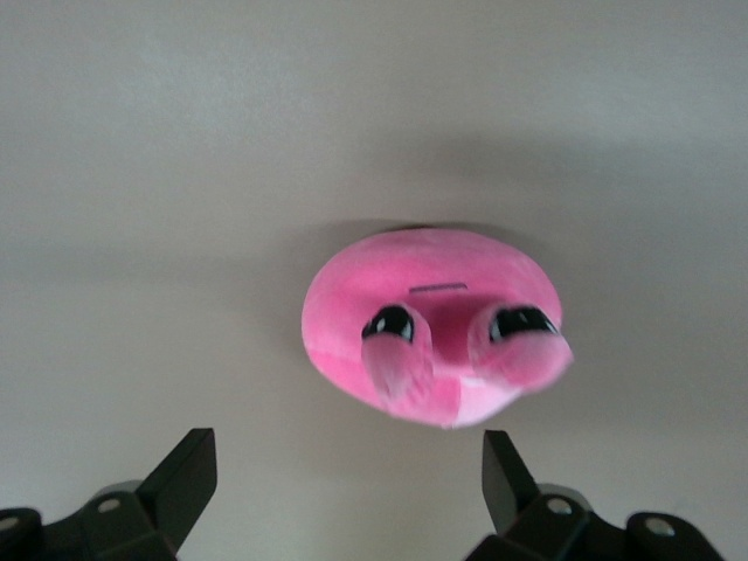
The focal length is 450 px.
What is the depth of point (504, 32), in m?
0.34
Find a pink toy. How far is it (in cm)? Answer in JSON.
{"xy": [482, 324], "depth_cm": 25.5}
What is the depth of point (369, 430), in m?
0.46
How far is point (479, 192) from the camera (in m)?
0.38
